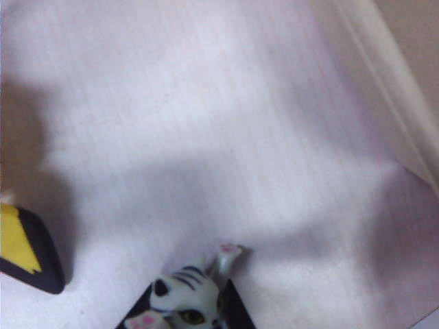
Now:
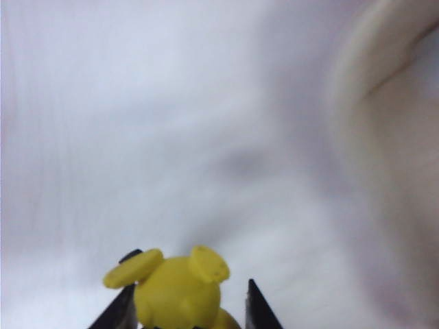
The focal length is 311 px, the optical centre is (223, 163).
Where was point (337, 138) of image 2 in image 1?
out of view
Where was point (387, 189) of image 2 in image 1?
out of view
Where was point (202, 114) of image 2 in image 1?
out of view
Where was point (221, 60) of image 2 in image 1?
out of view
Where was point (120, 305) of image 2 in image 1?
on the gripper
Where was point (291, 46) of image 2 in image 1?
out of view
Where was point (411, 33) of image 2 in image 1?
out of view
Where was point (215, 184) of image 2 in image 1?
out of view
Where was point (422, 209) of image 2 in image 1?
out of view
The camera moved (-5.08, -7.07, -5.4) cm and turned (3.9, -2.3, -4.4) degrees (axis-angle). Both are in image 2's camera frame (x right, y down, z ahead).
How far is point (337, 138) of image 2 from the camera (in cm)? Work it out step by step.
Same point in image 1: out of view, so can't triangulate
Depth ≈ 14.6 cm
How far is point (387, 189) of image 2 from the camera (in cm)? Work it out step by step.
Same point in image 1: out of view, so can't triangulate
Depth ≈ 15.0 cm
